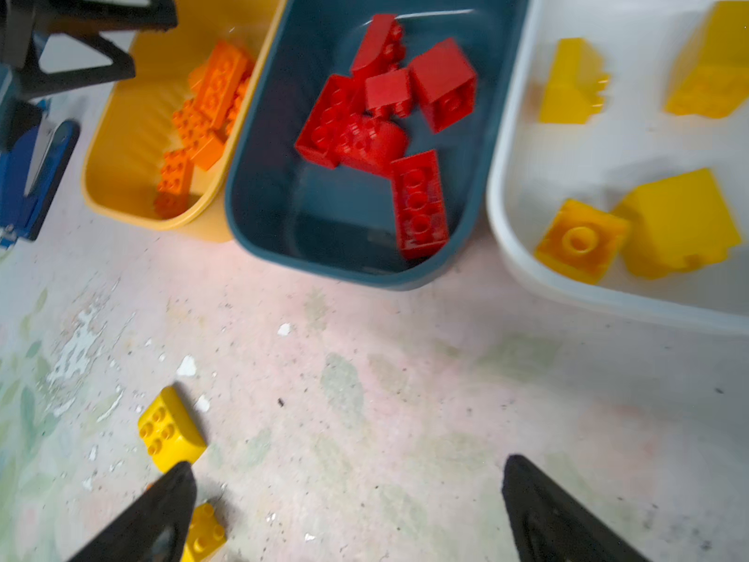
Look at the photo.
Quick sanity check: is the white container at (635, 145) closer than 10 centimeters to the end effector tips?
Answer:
no
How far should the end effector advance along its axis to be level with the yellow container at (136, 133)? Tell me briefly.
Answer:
28.5 centimeters ahead.
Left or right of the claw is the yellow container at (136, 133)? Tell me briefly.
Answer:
Left for the yellow container at (136, 133).
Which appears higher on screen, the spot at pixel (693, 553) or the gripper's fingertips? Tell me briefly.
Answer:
The gripper's fingertips are higher in the camera image.
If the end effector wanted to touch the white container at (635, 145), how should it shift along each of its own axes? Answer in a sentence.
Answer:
In the end effector's own frame, reaching the white container at (635, 145) takes a move of 18.4 centimeters to the right, 7.5 centimeters up and 15.2 centimeters forward.
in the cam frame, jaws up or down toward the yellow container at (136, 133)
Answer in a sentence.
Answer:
Head up to aim at the yellow container at (136, 133).
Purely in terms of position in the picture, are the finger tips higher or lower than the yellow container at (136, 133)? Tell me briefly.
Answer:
The finger tips are lower in the picture.
